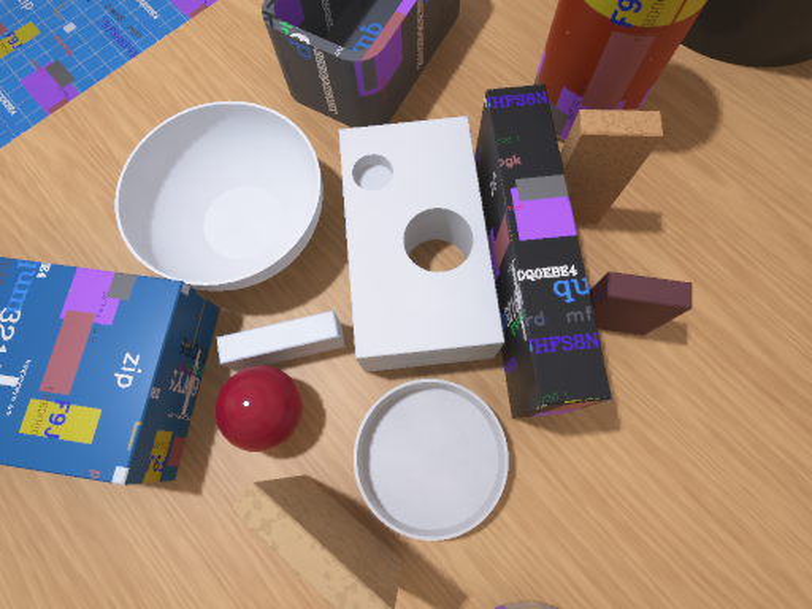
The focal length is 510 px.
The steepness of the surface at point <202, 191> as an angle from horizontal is 31°.
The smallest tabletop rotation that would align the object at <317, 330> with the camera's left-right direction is 13°.
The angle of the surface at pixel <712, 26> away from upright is 8°.
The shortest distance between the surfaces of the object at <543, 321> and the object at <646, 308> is 13 millimetres.
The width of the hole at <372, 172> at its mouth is 22 millimetres.
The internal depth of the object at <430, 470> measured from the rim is 15 millimetres.
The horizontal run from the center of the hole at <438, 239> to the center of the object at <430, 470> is 106 millimetres.
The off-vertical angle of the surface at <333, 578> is 90°.
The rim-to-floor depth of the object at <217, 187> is 41 millimetres.
